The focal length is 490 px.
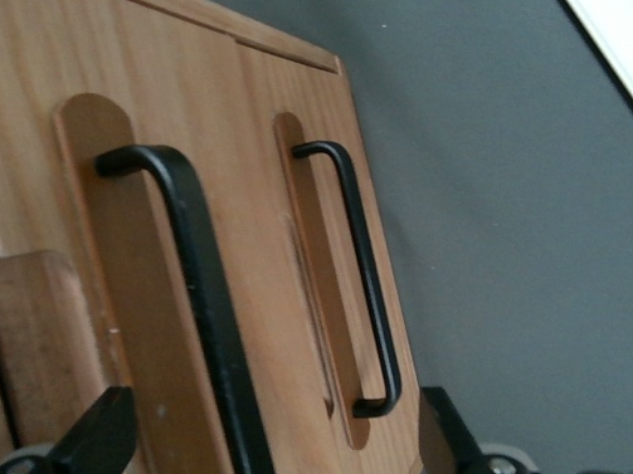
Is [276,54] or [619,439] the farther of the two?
[619,439]

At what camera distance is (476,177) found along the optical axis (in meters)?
0.371

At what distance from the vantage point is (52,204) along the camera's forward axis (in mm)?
144

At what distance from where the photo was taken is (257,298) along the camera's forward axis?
0.232 meters

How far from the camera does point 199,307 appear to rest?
0.136 m

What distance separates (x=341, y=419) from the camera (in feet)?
0.920

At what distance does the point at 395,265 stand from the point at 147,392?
0.937ft

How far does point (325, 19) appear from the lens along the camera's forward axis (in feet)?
1.306

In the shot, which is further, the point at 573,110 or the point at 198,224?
the point at 573,110

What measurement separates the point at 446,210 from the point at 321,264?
14.1 cm

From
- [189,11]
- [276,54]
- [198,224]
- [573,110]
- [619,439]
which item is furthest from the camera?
[619,439]

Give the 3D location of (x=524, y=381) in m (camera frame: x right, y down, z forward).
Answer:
(0.162, 0.113, 0.383)

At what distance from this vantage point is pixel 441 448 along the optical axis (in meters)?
0.112

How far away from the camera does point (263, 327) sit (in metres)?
0.231

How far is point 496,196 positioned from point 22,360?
0.327m

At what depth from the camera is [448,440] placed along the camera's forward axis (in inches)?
4.30

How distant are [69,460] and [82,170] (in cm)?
8.9

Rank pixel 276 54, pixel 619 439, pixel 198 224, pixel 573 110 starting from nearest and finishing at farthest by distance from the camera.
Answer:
pixel 198 224 → pixel 276 54 → pixel 573 110 → pixel 619 439

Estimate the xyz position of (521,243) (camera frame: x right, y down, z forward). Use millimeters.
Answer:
(153, 5, 366)

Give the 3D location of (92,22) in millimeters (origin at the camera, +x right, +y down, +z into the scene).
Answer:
(-82, -79, 172)

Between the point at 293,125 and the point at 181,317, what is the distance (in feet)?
0.571

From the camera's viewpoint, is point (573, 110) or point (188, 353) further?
point (573, 110)

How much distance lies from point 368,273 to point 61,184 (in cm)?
18.1
